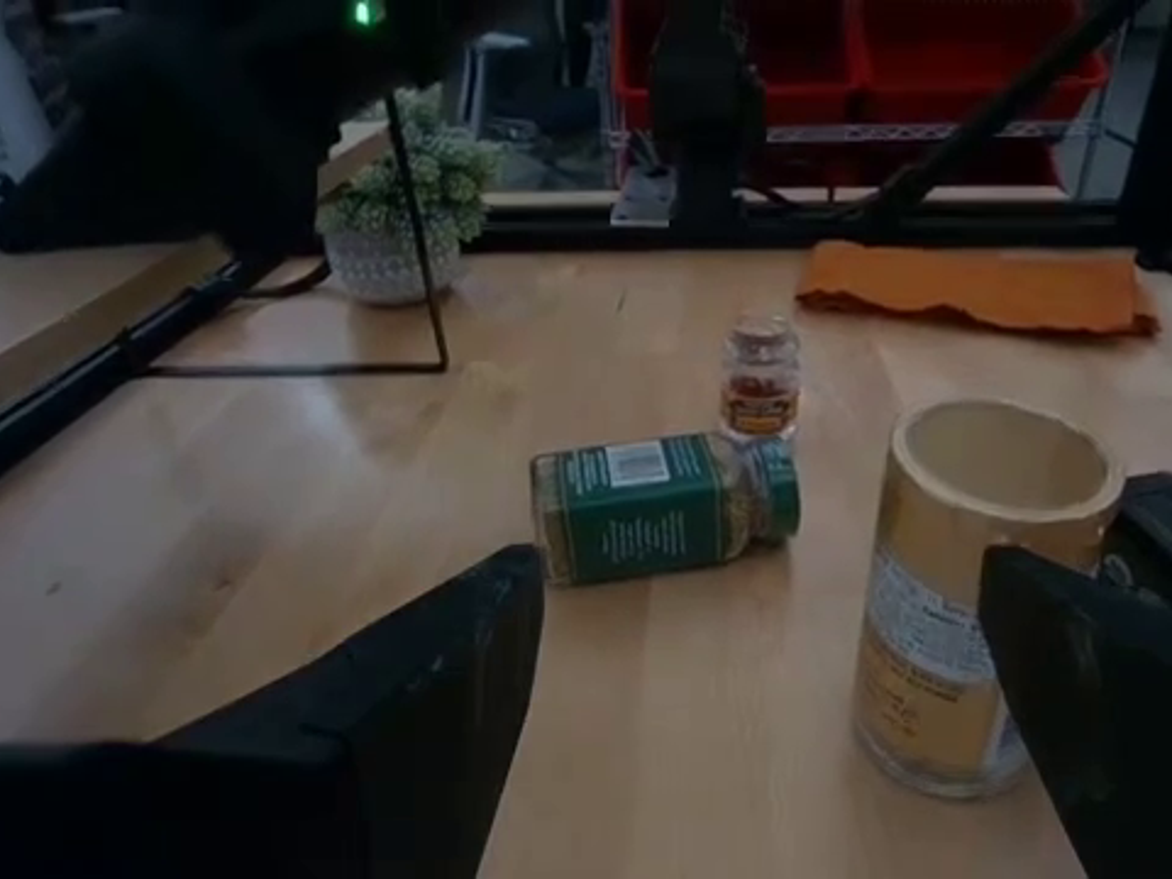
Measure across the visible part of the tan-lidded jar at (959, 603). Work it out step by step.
Real size ≈ 12.0 cm
Edge pixels: (901, 781), (1025, 408)
Size in pixels = √((1025 - 901)² + (781 - 408)²) = 393 px
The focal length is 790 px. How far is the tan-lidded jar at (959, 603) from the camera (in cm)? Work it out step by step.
Distance = focal length × real size / size in pixels = 790 × 12.0 / 393 = 24.1 cm
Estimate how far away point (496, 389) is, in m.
0.47
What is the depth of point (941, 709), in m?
0.22
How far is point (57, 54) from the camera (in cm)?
24.5
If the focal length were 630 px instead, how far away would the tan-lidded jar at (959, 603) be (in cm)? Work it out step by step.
Distance = focal length × real size / size in pixels = 630 × 12.0 / 393 = 19.2 cm
